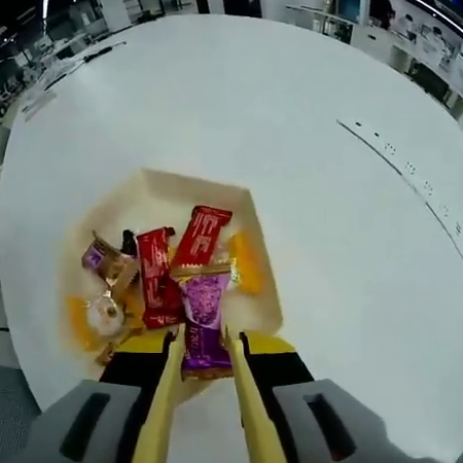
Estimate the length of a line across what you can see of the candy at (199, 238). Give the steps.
Actual span ≈ 2.7 cm
Endpoints: (184, 232), (214, 244)
Span in pixels = √((214 - 184)² + (244 - 232)²) = 32 px
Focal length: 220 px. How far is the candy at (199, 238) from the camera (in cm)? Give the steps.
Distance = focal length · actual span / span in pixels = 220 · 2.7 / 32 = 18.6 cm
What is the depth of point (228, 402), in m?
0.15
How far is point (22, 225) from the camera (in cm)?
26.3
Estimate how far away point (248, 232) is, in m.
0.18
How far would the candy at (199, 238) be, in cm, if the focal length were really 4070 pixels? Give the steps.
Distance = focal length · actual span / span in pixels = 4070 · 2.7 / 32 = 343.4 cm
